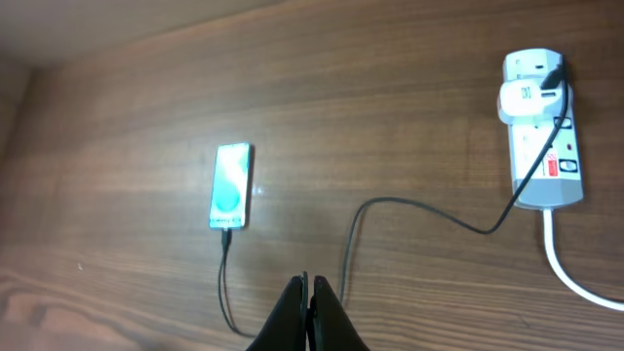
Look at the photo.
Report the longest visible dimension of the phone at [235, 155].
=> Around 6 in long.
